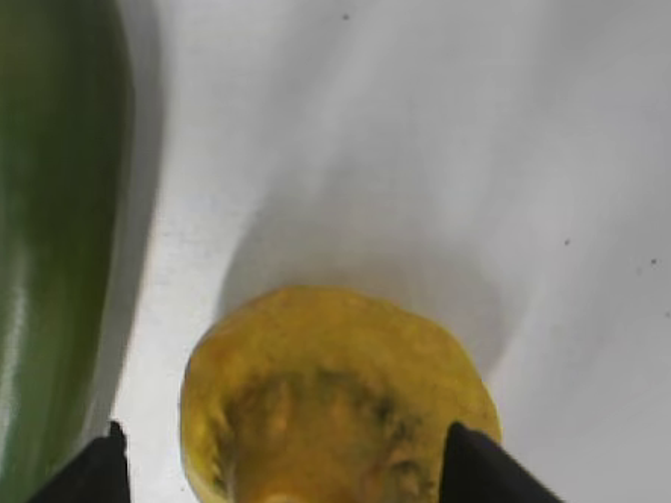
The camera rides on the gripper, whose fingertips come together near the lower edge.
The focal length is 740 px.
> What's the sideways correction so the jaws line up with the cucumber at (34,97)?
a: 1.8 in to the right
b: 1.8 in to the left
b
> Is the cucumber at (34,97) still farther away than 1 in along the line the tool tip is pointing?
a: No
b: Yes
b
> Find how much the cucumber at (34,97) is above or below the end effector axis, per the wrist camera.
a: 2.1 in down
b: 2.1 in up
b
